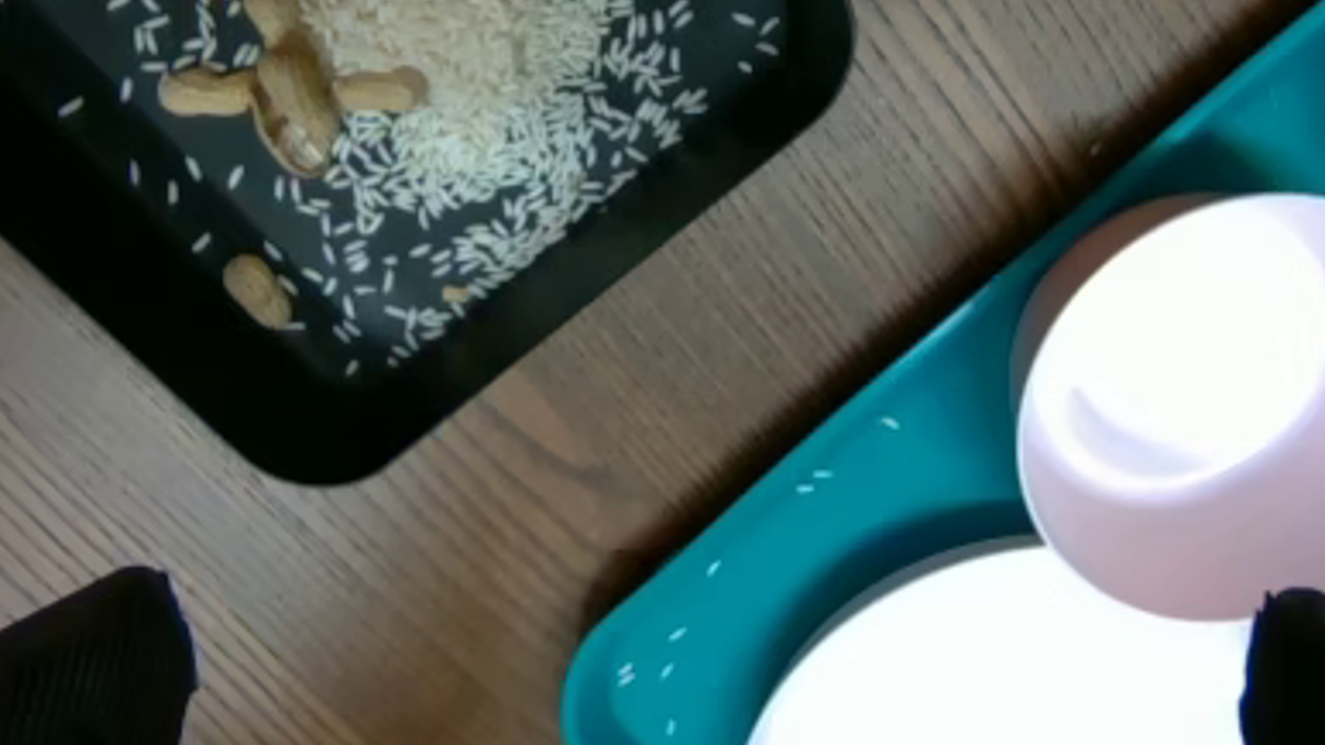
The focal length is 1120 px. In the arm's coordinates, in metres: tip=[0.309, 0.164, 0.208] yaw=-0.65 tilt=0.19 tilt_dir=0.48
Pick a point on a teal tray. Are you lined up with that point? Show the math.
Teal tray: at (897, 489)
Spot straight below the gripper: (652, 142)
Offset right in the image ≈ 0.072 m
Offset up in the image ≈ -0.106 m
Image right, in the arm's axes = (cos(yaw), sin(yaw)) = (cos(-0.65), sin(-0.65)) = (0.796, -0.605)
Image up, in the arm's axes = (-sin(yaw), cos(yaw)) = (0.605, 0.796)
Move = offset right · image right + offset up · image up = 0.072 · (0.796, -0.605) + (-0.106) · (0.605, 0.796) = (-0.007, -0.128) m
Goal = tip + move = (0.309, 0.164) + (-0.007, -0.128) = (0.302, 0.036) m
Distance to move = √((-0.007)² + (-0.128)²) = 0.128 m
Lined up (within 0.02 m)? 0.128 ≥ 0.02, so no
